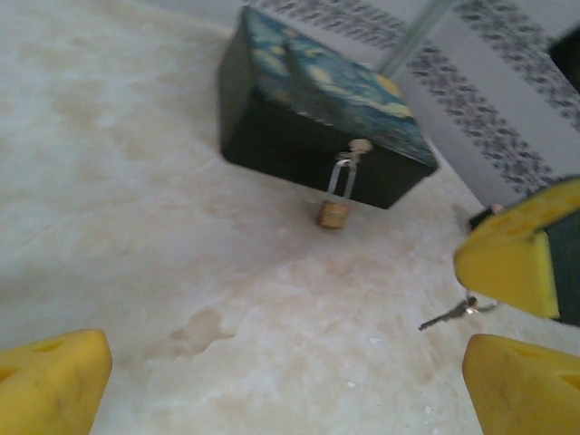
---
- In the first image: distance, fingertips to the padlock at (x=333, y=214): 0.286 m
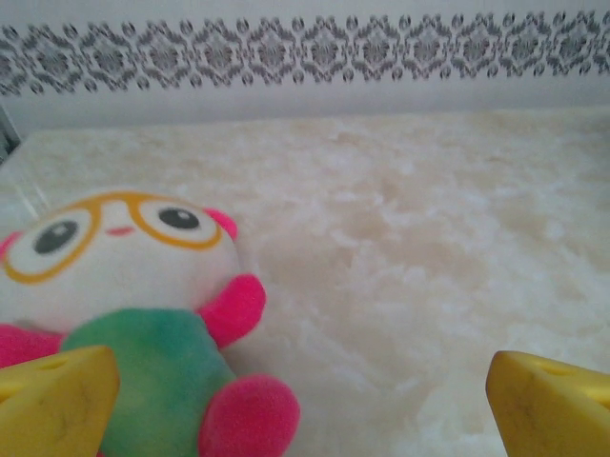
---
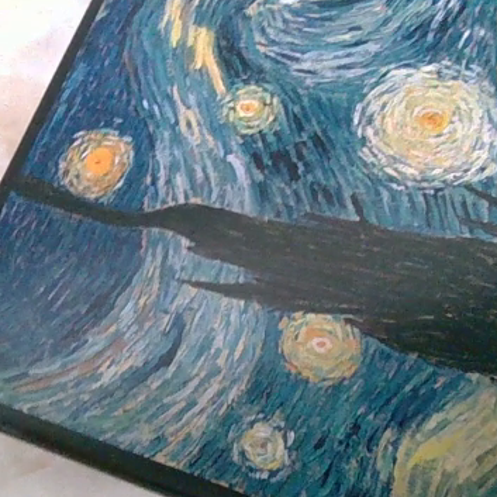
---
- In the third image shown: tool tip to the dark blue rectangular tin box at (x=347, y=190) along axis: 0.038 m
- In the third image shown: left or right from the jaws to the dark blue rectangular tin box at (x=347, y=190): right
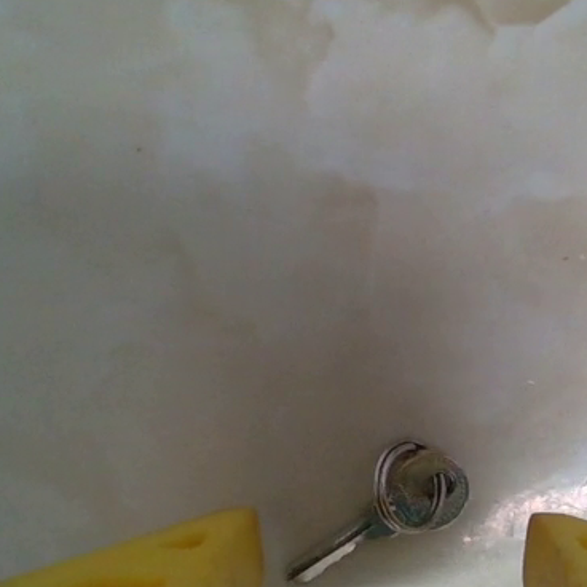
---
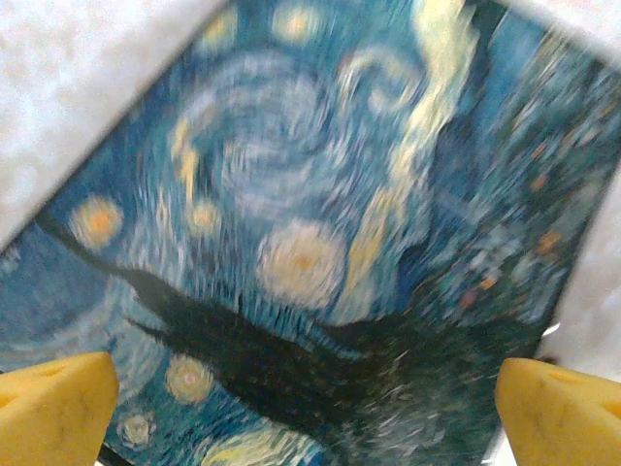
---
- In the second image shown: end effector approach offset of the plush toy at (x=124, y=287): 0.075 m
